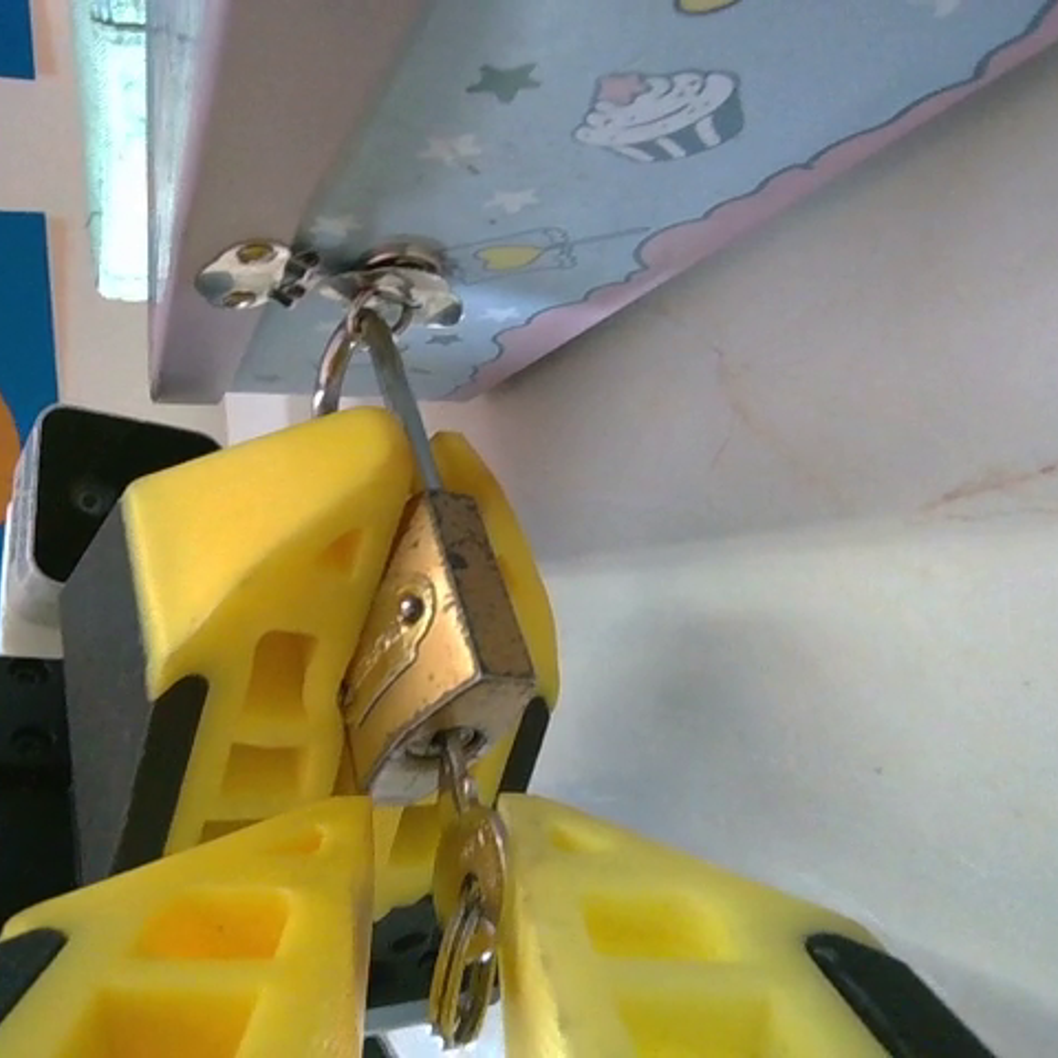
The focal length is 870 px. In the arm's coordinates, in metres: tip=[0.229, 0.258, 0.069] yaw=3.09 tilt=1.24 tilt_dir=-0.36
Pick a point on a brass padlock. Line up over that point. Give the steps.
Brass padlock: pixel (437, 629)
Spot straight below the gripper: (867, 757)
Error right in the image ≈ 0.000 m
Error up in the image ≈ 0.024 m
Image right, in the arm's axes = (cos(yaw), sin(yaw)) = (cos(3.09), sin(3.09)) = (-0.999, 0.052)
Image up, in the arm's axes = (-sin(yaw), cos(yaw)) = (-0.052, -0.999)
Move = error right × image right + error up × image up = 0.000 × (-0.999, 0.052) + 0.024 × (-0.052, -0.999) = (-0.001, -0.024) m
Target = tip + move = (0.229, 0.258) + (-0.001, -0.024) = (0.228, 0.234) m
Distance to move = √((-0.001)² + (-0.024)²) = 0.024 m
Lined up before moving (within 0.02 m)? 0.024 ≥ 0.02, so no
